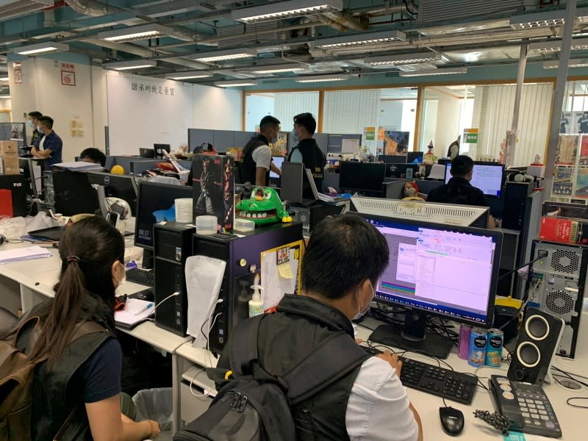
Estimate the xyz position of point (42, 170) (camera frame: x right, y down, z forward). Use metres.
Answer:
(-2.28, -0.46, 3.98)

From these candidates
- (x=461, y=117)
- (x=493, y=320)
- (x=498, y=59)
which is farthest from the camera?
(x=461, y=117)

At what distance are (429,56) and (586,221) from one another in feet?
17.4

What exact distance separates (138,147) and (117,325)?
918cm

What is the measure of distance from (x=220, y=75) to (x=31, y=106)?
13.9 ft

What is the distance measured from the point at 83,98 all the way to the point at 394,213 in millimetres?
9006

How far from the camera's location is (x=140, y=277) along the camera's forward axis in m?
2.28

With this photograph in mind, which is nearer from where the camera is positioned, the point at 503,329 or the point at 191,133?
the point at 503,329

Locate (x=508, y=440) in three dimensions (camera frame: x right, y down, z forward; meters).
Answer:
(0.56, 0.57, 1.13)

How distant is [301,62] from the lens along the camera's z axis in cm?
752

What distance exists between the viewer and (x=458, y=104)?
36.4ft

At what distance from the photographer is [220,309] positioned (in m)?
1.52

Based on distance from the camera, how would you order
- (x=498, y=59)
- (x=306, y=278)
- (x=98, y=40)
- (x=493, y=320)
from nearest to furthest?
(x=306, y=278)
(x=493, y=320)
(x=98, y=40)
(x=498, y=59)

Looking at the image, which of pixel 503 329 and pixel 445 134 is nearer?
pixel 503 329

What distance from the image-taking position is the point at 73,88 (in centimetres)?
885

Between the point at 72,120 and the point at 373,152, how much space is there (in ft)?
21.9

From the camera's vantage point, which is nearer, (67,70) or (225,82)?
(67,70)

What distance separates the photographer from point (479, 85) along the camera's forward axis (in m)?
9.14

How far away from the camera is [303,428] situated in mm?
847

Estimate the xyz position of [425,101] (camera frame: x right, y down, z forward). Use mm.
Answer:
(2971, -2688, 9938)

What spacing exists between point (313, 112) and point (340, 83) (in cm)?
113

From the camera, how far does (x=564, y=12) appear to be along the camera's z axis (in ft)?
13.4

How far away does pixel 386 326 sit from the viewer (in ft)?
5.83
